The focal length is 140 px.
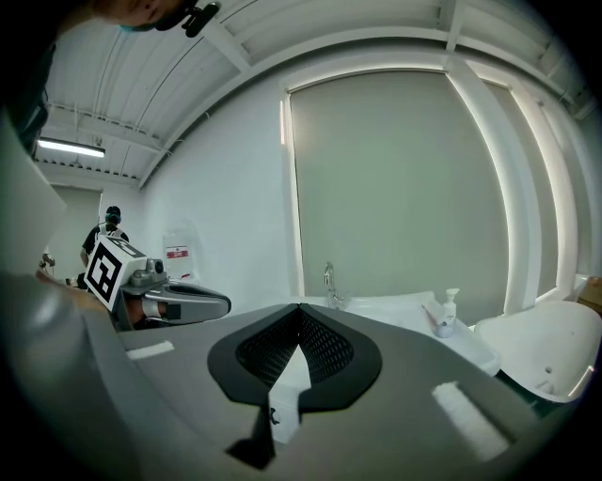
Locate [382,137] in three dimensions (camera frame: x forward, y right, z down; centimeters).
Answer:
(75.2, 52.5, -65.0)

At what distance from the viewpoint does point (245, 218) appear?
916mm

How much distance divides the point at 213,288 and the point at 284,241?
82.2 cm

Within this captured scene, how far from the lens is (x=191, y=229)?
117.3 cm

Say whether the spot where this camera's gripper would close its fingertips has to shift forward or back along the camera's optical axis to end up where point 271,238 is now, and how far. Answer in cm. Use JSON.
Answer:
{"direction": "forward", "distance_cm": 72.8}

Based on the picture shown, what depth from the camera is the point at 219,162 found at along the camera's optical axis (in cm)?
105.2

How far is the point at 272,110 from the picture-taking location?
0.880m

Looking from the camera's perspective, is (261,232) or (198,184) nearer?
(261,232)

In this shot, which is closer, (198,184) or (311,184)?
(311,184)

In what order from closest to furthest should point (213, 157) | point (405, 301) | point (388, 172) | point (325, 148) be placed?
1. point (405, 301)
2. point (388, 172)
3. point (325, 148)
4. point (213, 157)

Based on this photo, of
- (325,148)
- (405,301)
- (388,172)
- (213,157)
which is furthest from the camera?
(213,157)

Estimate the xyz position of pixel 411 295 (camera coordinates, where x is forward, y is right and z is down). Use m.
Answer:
(0.579, 0.546, 0.299)

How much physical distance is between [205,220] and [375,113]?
1.589 m

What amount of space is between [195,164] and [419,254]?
2.094m

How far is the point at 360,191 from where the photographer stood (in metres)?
0.806

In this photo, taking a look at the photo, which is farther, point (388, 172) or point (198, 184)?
point (198, 184)

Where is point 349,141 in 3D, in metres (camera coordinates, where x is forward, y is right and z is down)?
(0.828, 0.315, -0.639)

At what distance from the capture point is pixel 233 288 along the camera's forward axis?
952 millimetres

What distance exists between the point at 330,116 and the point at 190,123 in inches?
68.84

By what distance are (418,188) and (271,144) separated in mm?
982

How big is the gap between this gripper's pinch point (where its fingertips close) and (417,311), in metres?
0.728

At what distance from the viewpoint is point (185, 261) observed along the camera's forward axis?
109.4cm

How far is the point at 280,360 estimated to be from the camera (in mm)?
77

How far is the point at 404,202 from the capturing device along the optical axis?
0.715m

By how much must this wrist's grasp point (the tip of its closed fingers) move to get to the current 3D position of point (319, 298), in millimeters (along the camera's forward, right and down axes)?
(625, 98, 286)

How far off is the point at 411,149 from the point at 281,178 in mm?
853

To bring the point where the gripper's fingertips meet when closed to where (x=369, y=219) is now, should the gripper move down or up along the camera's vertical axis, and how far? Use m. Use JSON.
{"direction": "up", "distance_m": 0.151}
